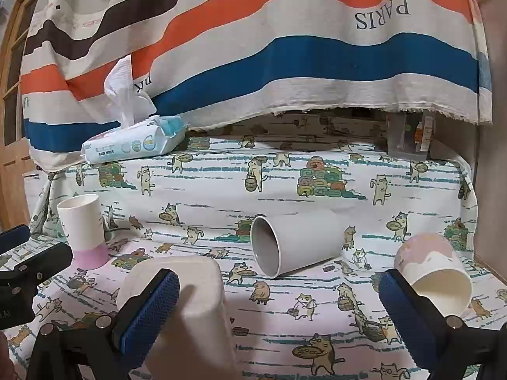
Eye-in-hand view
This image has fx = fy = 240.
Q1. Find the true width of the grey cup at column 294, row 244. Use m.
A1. 0.071 m

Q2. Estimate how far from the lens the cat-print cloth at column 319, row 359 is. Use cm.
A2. 17.6 cm

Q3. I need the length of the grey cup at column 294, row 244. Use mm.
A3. 131 mm

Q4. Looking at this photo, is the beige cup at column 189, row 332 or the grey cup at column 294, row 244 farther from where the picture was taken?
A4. The grey cup

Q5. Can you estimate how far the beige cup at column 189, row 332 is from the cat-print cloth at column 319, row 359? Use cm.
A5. 12.9 cm

